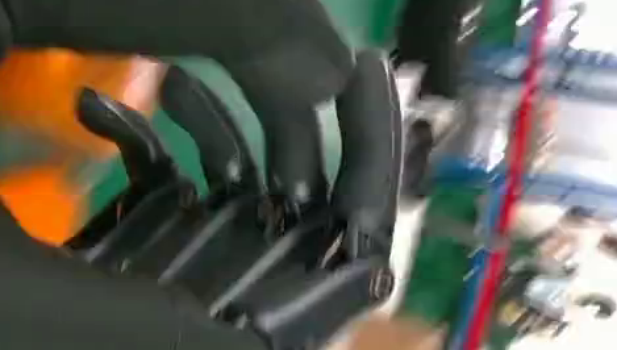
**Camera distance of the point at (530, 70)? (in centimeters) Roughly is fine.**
226 cm

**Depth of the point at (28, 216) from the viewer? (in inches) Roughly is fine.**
12 in

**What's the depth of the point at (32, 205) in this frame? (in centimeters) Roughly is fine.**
31 cm

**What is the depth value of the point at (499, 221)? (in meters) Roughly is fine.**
2.17 m

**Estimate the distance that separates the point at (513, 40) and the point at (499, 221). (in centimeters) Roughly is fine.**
80 cm

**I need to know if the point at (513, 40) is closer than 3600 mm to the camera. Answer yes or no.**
Yes

